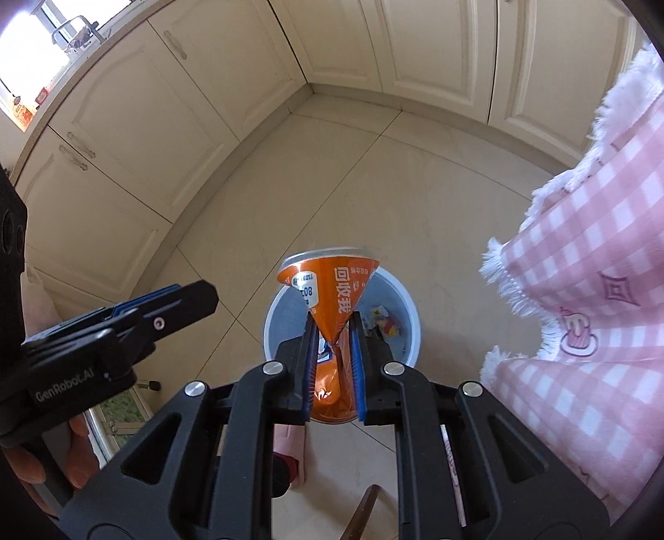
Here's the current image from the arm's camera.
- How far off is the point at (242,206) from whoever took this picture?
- 89.6 cm
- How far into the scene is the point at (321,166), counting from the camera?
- 85.8 cm
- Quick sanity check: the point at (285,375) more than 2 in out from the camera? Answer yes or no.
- yes
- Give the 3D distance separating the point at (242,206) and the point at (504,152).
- 95.8 cm
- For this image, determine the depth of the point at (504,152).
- 67.6 cm
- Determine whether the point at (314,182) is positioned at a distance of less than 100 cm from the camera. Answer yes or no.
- yes
